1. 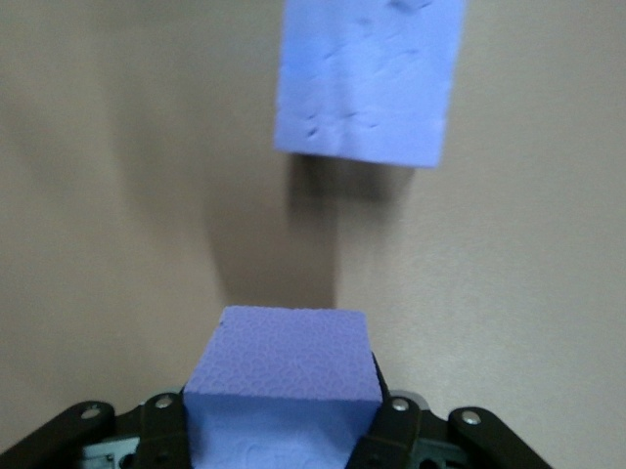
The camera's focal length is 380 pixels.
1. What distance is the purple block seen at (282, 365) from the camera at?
0.125m.
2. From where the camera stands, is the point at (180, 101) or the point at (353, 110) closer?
The point at (353, 110).
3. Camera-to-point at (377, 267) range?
0.207m.
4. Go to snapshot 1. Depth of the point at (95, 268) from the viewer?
0.229m.
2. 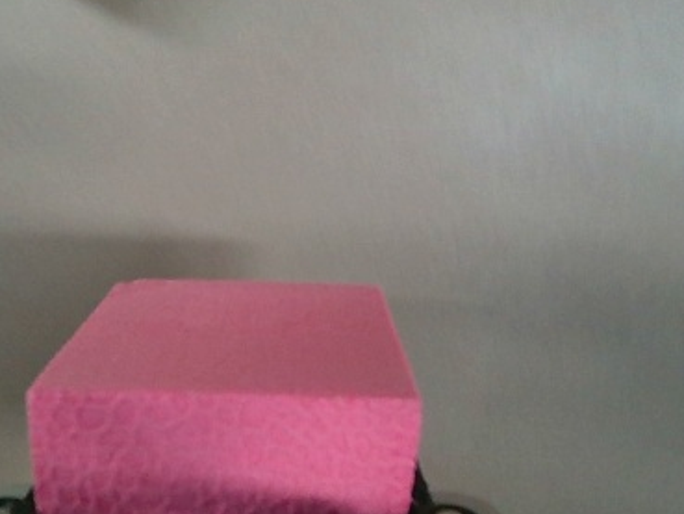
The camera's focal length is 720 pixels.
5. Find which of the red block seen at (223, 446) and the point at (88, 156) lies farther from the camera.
The point at (88, 156).
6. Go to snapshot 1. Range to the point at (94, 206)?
0.220m.
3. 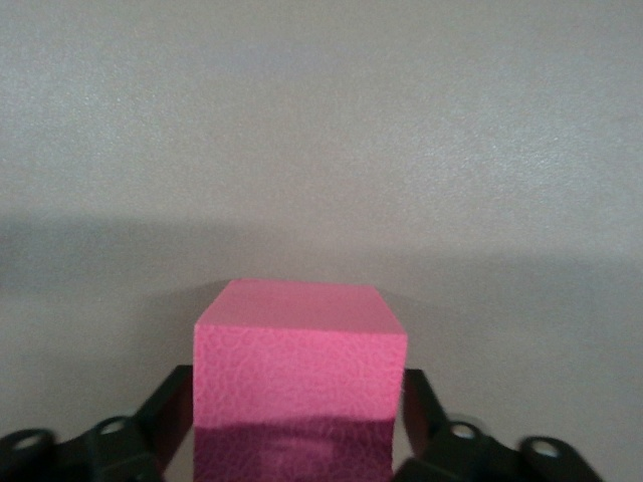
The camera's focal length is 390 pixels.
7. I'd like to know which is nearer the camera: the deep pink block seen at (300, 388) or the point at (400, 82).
The deep pink block seen at (300, 388).
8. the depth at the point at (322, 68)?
0.155m.
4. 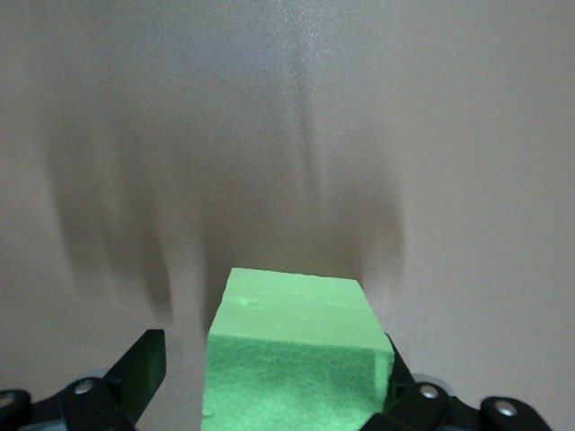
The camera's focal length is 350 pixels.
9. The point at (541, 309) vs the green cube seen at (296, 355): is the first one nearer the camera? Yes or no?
No.
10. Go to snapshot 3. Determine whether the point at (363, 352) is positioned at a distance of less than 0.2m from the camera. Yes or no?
Yes.
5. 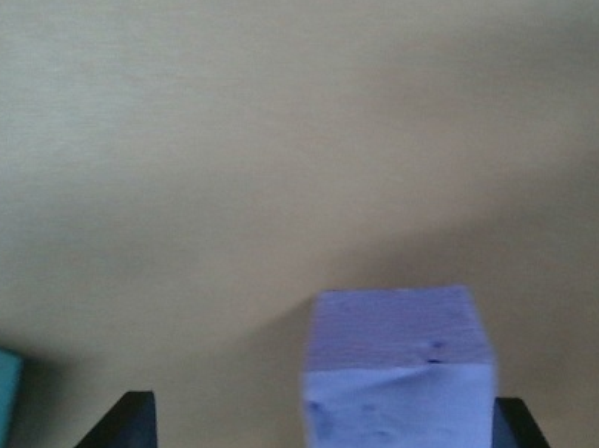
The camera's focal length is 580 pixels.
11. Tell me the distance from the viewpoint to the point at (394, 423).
0.178m.
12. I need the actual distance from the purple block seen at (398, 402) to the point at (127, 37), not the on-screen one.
0.158m.
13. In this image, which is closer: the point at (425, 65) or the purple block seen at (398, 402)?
The purple block seen at (398, 402).
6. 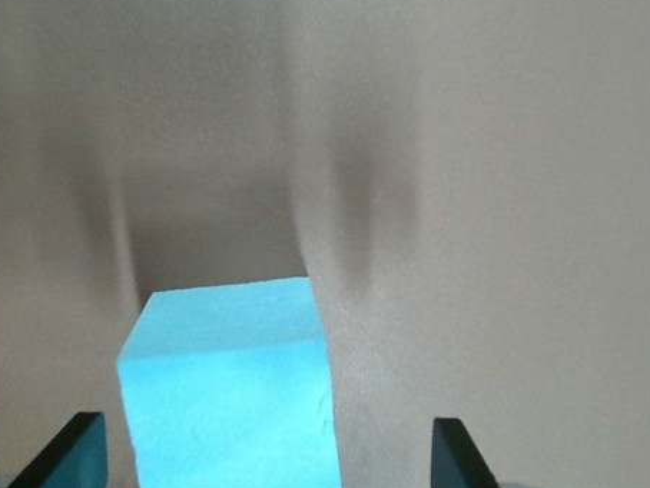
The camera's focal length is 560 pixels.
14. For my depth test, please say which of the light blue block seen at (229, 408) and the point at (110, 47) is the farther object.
The point at (110, 47).
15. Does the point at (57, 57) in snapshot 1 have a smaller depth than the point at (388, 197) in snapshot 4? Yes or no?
No.
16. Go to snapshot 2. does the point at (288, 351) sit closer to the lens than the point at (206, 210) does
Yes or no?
Yes.
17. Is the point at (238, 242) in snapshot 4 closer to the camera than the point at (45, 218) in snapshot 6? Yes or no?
Yes.
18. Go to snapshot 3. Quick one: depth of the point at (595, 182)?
0.166m.
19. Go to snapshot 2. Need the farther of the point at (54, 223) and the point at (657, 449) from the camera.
The point at (657, 449).
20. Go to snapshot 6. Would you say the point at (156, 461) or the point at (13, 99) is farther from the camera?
The point at (13, 99).
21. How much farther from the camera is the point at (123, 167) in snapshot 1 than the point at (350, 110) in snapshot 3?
0.056m.
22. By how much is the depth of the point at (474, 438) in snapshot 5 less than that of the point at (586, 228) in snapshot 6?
0.040m.
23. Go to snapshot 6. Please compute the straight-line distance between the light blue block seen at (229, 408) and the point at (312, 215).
0.083m.
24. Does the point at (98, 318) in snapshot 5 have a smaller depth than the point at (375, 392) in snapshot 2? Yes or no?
No.
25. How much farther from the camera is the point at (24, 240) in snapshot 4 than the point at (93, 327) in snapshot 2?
0.031m.
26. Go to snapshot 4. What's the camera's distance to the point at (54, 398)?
0.106m.
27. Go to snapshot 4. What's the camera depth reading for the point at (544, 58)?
0.152m.
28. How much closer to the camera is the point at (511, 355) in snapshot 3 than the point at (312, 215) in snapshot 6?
0.030m.
